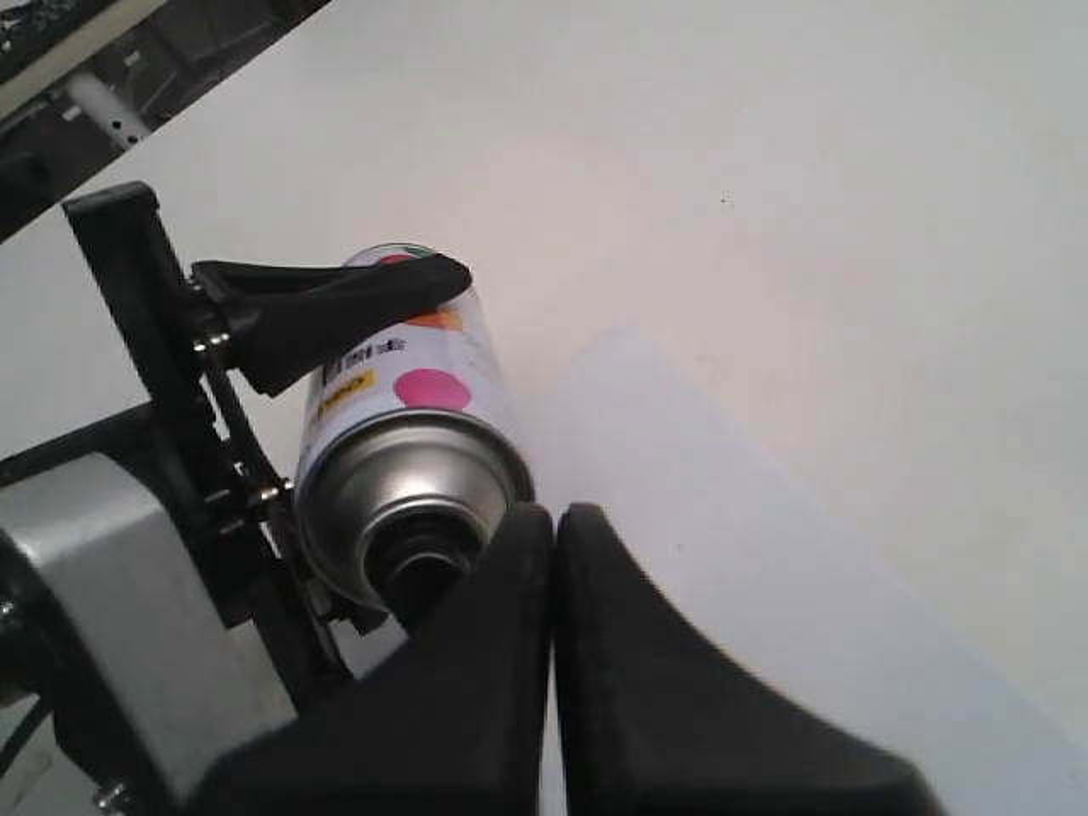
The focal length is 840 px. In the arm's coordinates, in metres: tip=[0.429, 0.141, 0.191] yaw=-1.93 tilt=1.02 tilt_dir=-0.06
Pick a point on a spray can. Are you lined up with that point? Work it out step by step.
Spray can: at (410, 476)
Spot straight below the gripper: (801, 807)
Gap right in the image ≈ -0.055 m
Gap up in the image ≈ 0.052 m
Image right, in the arm's axes = (cos(yaw), sin(yaw)) = (cos(-1.93), sin(-1.93)) = (-0.352, -0.936)
Image up, in the arm's axes = (-sin(yaw), cos(yaw)) = (0.936, -0.352)
Move = gap right × image right + gap up × image up = -0.055 × (-0.352, -0.936) + 0.052 × (0.936, -0.352) = (0.068, 0.033) m
New position = tip + move = (0.429, 0.141) + (0.068, 0.033) = (0.497, 0.174) m
Distance to move = √(0.068² + 0.033²) = 0.076 m
Lined up (within 0.02 m)? 0.076 ≥ 0.02, so no
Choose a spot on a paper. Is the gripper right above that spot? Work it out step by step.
Paper: at (738, 544)
Spot straight below the gripper: (801, 807)
Gap right in the image ≈ -0.010 m
Gap up in the image ≈ 0.094 m
Image right, in the arm's axes = (cos(yaw), sin(yaw)) = (cos(-1.93), sin(-1.93)) = (-0.352, -0.936)
Image up, in the arm's axes = (-sin(yaw), cos(yaw)) = (0.936, -0.352)
Move = gap right × image right + gap up × image up = -0.010 × (-0.352, -0.936) + 0.094 × (0.936, -0.352) = (0.092, -0.024) m
New position = tip + move = (0.429, 0.141) + (0.092, -0.024) = (0.521, 0.117) m
Distance to move = √(0.092² + (-0.024)²) = 0.095 m
Lined up (within 0.02 m)? 0.095 ≥ 0.02, so no
